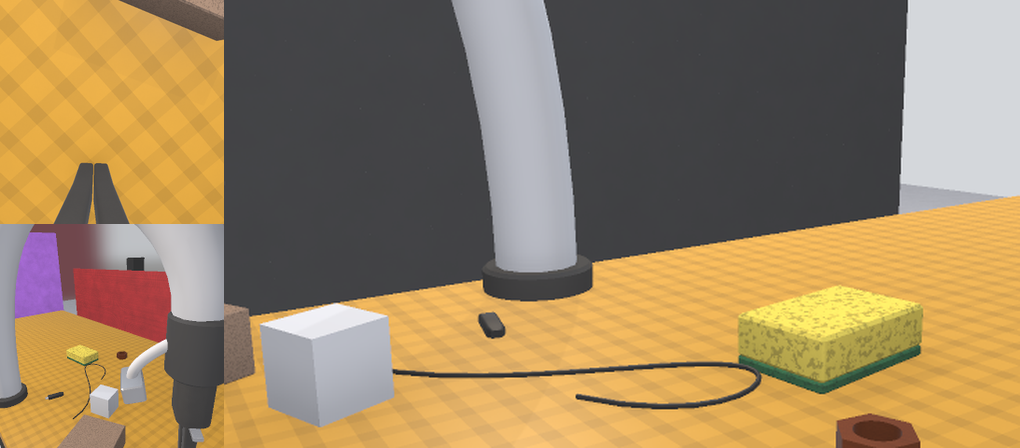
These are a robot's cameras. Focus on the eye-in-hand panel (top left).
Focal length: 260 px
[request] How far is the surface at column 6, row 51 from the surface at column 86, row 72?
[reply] I'd say 0.049 m.
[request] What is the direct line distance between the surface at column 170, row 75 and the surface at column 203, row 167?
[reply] My estimate is 0.067 m.
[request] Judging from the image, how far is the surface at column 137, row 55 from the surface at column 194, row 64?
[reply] The distance is about 0.036 m.
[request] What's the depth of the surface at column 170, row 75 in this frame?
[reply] About 0.163 m.
